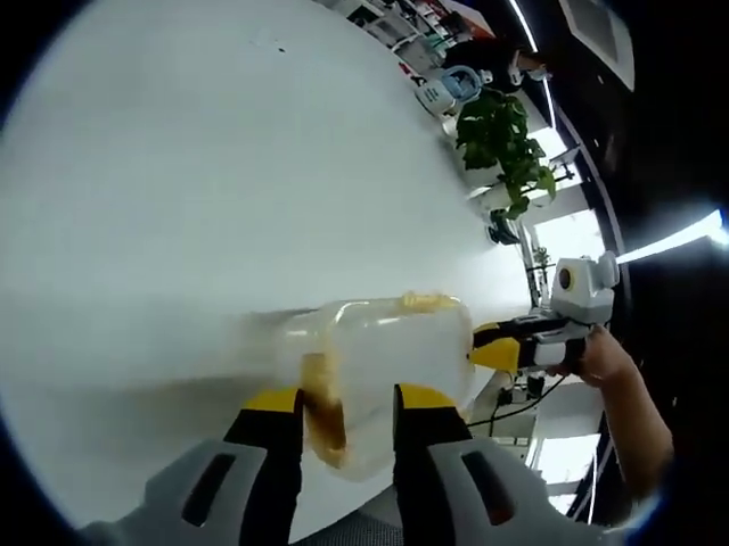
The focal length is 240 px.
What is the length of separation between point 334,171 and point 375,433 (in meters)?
0.258

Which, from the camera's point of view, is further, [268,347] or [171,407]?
[268,347]

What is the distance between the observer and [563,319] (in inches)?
7.66

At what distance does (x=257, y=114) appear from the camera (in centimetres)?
18.0

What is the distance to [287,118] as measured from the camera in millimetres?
205

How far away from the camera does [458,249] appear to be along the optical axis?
0.423m

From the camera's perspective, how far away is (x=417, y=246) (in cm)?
31.6

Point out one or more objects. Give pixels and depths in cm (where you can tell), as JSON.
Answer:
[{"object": "yellow latch", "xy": [325, 411], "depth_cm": 10.2}, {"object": "white counter", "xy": [204, 193], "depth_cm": 13.8}, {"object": "potted plant", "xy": [501, 142], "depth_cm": 46.2}, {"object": "clear plastic container", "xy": [393, 353]}]

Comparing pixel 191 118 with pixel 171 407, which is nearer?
pixel 171 407

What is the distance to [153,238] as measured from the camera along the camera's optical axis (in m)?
0.109

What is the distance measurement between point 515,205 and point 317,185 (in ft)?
1.978

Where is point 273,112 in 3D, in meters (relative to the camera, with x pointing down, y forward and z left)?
(-0.166, 0.193, 0.086)

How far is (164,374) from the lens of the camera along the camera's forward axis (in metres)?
0.098

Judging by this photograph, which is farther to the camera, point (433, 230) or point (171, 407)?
point (433, 230)

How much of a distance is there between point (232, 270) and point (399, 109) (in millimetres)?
468

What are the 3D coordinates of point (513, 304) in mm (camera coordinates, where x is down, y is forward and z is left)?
(105, 744, -563)

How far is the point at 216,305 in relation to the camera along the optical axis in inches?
5.27
